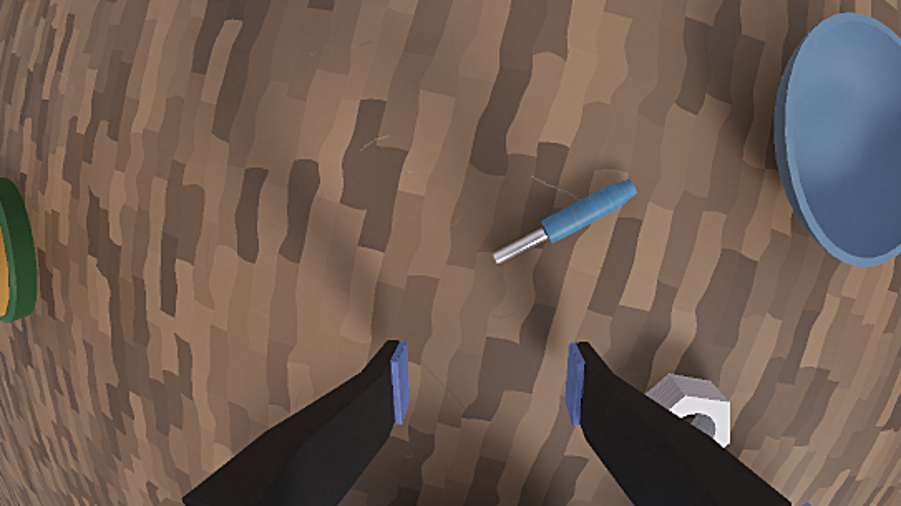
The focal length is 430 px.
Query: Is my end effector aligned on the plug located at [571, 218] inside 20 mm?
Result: No.
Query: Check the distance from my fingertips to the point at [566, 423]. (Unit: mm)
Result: 41 mm.
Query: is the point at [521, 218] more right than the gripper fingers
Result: Yes.
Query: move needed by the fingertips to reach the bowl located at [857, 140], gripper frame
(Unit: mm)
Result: Right by 140 mm, up by 76 mm, forward by 1 mm.
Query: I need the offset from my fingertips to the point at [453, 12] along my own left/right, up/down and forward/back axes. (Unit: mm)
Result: Left by 11 mm, up by 113 mm, forward by 11 mm.
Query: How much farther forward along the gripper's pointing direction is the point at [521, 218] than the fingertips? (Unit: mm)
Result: 11 mm.
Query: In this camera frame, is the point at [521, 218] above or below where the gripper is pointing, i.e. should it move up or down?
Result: Up.
